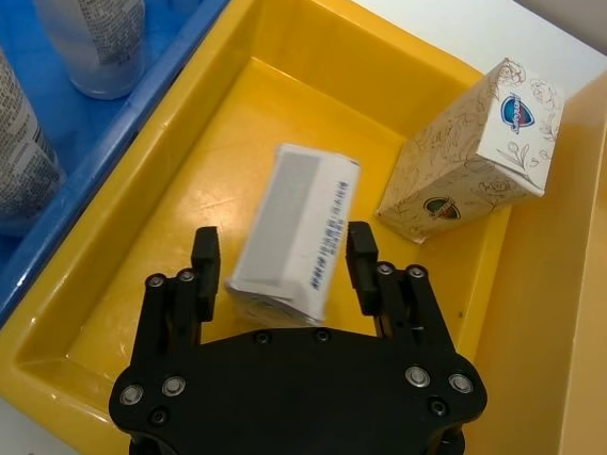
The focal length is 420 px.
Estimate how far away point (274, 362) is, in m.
0.113
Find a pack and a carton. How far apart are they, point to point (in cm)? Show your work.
Pack: at (298, 223), depth ≈ 16.2 cm
Carton: at (474, 162), depth ≈ 18.0 cm
Difference across the image ≈ 8.1 cm
Depth difference = 18.0 - 16.2 = 1.8 cm
Distance = √(difference across the image² + depth difference²) = √(8.1² + 1.8²) = 8.3 cm
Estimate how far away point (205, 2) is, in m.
0.212
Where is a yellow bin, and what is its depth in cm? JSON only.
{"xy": [276, 103], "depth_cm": 27.6}
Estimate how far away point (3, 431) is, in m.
0.195
